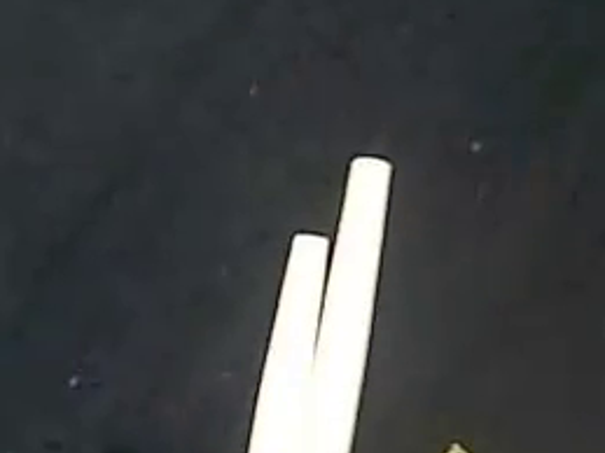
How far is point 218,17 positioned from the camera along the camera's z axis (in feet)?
0.434

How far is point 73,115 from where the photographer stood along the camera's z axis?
0.420ft

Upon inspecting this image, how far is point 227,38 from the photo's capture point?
13.2 centimetres

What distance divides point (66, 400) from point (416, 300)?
0.045 meters

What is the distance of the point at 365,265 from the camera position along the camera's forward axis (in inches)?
5.29

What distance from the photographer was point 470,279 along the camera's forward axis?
13.7 cm

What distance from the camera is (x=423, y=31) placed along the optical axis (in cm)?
13.7

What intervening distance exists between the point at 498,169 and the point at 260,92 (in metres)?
0.031

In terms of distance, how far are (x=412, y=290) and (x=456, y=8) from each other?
3.5 cm

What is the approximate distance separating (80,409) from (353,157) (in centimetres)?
4.6

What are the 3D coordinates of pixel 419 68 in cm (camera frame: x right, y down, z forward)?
(1.4, -1.9, 13.7)

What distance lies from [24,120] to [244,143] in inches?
1.06

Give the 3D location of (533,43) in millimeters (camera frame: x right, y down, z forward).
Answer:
(28, -22, 140)

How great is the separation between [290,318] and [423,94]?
32 mm

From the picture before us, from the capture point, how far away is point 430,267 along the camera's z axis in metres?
0.136

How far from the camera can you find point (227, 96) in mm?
132

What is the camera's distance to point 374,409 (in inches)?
5.24

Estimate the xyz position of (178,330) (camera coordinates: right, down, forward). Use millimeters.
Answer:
(-15, 13, 129)
